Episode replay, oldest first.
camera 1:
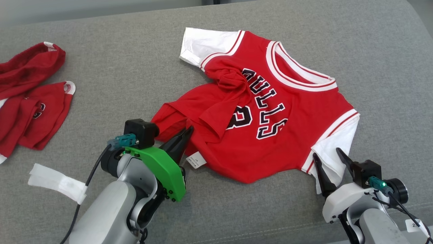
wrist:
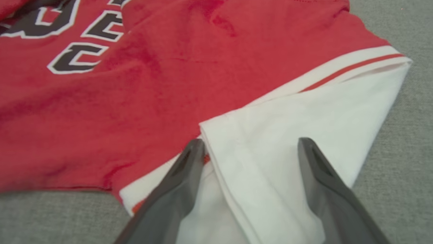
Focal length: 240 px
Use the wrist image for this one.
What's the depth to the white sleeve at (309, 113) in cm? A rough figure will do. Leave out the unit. 12
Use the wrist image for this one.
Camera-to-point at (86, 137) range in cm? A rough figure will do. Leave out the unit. 12
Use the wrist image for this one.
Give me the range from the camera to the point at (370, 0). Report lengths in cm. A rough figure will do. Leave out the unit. 17
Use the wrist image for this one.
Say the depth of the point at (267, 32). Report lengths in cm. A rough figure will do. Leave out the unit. 14
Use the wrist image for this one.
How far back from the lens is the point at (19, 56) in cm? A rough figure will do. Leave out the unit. 15
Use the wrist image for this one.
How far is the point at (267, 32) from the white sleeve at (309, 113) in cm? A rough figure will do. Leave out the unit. 6
